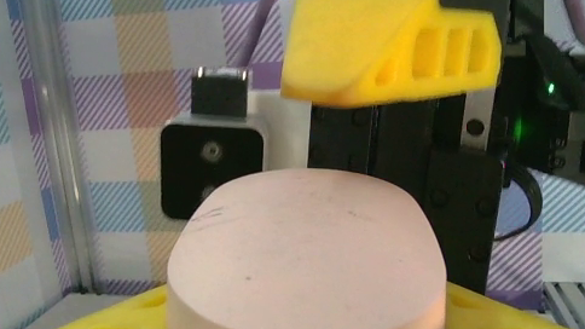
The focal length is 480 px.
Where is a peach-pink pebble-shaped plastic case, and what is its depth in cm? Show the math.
Pixel: (306, 273)
Edge pixels: (168, 294), (445, 294)
Span in pixels = 445 - 168 = 277 px
Actual span: about 3.5 cm
Distance from the camera = focal length * actual span / span in pixels = 480 * 3.5 / 277 = 6.1 cm
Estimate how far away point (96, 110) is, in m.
0.767
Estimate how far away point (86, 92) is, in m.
0.763
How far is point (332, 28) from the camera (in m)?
0.097
